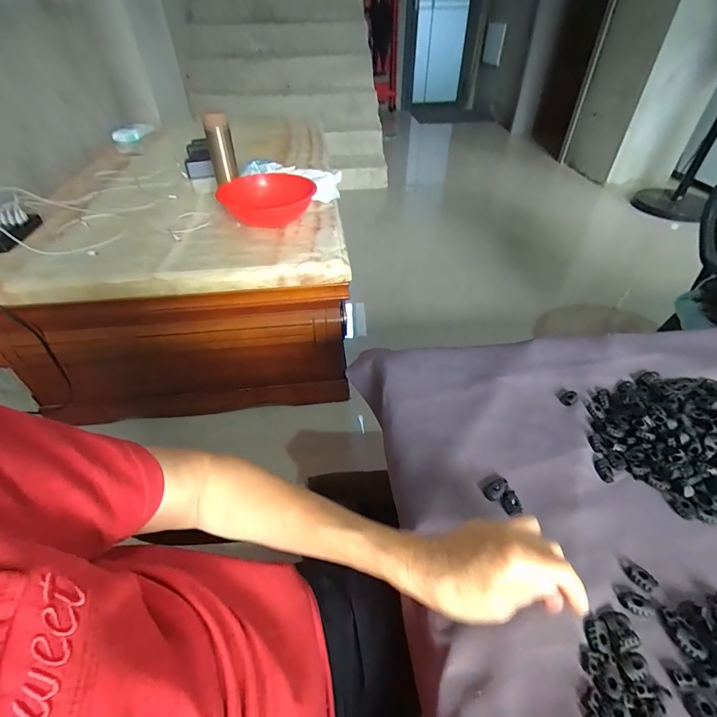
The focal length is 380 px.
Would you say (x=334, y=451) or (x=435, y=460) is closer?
(x=435, y=460)

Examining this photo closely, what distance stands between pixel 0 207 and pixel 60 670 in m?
1.30

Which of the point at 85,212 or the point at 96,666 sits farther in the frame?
the point at 85,212

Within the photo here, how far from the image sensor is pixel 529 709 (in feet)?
0.93

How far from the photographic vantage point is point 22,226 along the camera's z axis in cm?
100.6

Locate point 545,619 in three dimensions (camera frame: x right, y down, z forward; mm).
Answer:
(158, 221, 324)

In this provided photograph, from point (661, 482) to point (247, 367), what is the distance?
0.95 metres

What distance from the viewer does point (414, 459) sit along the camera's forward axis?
1.461ft

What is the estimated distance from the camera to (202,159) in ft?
4.57

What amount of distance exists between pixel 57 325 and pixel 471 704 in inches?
42.67

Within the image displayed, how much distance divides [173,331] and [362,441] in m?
0.60

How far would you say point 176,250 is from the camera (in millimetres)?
935

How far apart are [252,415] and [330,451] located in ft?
0.88

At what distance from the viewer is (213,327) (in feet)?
3.15

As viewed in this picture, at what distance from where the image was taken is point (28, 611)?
16.6cm

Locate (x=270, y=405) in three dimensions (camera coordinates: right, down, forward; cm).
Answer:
(-27.9, 14.7, 120.5)

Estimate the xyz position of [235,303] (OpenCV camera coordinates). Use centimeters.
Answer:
(-29.3, -13.2, 91.2)

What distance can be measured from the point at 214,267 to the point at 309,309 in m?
0.24

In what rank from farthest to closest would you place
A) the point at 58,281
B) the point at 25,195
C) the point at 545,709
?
the point at 25,195 > the point at 58,281 > the point at 545,709

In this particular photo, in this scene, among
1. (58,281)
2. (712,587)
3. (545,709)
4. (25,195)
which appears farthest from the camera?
(25,195)

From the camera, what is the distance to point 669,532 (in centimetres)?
38.5

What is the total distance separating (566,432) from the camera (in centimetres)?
46.5

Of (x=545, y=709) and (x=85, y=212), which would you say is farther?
(x=85, y=212)
